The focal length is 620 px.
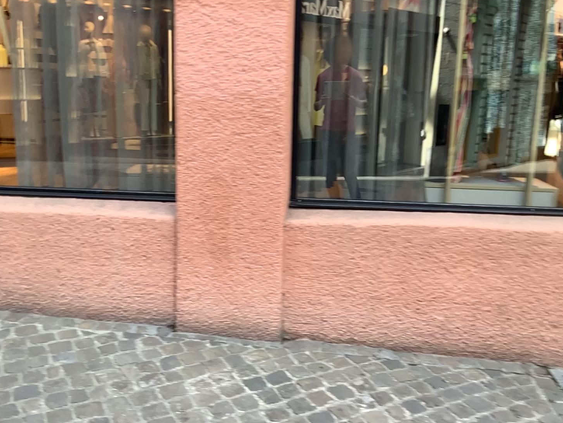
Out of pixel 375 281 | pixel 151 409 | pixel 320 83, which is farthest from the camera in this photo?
pixel 320 83

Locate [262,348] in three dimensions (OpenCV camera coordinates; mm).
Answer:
(-88, 624, 2825)

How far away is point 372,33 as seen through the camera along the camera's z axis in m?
3.10

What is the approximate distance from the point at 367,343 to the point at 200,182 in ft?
3.55

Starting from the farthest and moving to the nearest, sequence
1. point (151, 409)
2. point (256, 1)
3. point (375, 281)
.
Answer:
point (375, 281) → point (256, 1) → point (151, 409)

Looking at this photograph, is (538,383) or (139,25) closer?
(538,383)

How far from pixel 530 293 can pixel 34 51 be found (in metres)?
2.76

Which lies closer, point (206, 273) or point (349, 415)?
point (349, 415)

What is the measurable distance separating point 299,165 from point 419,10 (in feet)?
3.23

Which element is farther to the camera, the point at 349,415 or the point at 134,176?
the point at 134,176

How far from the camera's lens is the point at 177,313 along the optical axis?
117 inches

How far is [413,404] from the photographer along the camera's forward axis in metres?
2.46

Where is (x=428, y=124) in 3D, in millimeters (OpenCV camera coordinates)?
(776, -462, 3270)

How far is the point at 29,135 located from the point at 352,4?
1.85 metres

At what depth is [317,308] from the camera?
293 centimetres

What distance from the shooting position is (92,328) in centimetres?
289

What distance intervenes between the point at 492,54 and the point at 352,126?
0.88 metres

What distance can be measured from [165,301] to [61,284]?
1.71ft

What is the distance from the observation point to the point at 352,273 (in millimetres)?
2888

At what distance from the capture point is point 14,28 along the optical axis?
325 centimetres

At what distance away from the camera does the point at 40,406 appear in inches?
89.6

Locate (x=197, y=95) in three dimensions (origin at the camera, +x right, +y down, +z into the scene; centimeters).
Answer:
(-37, -51, 271)

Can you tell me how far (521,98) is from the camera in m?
3.32
